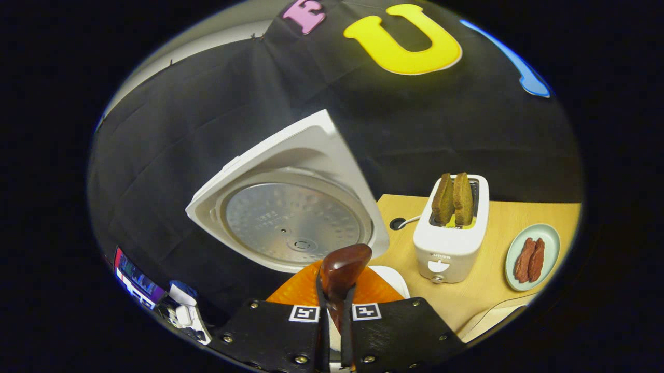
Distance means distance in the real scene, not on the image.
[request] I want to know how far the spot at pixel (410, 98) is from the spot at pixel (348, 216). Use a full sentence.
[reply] The segment joining the spot at pixel (410, 98) and the spot at pixel (348, 216) has a length of 372 mm.
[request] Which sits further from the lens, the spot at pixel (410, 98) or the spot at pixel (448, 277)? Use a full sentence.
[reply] Checking the spot at pixel (448, 277) against the spot at pixel (410, 98), the farther from the camera turns out to be the spot at pixel (410, 98).
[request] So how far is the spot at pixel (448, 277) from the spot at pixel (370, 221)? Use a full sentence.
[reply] The segment joining the spot at pixel (448, 277) and the spot at pixel (370, 221) has a length of 232 mm.
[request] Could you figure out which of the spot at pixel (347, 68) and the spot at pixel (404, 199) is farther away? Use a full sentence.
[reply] When the spot at pixel (347, 68) and the spot at pixel (404, 199) are compared by camera distance, the farther is the spot at pixel (404, 199).
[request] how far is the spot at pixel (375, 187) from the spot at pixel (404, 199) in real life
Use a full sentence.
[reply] The straight-line distance between the spot at pixel (404, 199) and the spot at pixel (375, 187) is 109 mm.
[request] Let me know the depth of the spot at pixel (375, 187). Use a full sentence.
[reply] The spot at pixel (375, 187) sits 551 mm from the camera.
